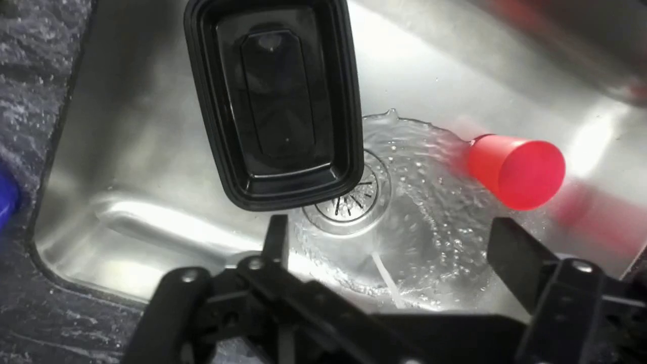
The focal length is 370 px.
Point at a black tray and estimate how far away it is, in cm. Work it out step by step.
Pixel: (273, 52)
Edge pixels: (202, 109), (358, 87)
Span in pixels = sqrt((358 - 202)^2 + (109 - 87)^2) = 158 px
True span ≈ 15.2 cm
Depth = focal length * true span / span in pixels = 370 * 15.2 / 158 = 35.6 cm
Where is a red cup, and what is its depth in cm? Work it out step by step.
Pixel: (517, 166)
Edge pixels: (510, 208), (519, 138)
Span in pixels = sqrt((519 - 510)^2 + (208 - 138)^2) = 71 px
True span ≈ 7.3 cm
Depth = focal length * true span / span in pixels = 370 * 7.3 / 71 = 38.0 cm
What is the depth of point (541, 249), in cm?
12.9
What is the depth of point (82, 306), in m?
0.297
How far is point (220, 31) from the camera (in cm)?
36.3
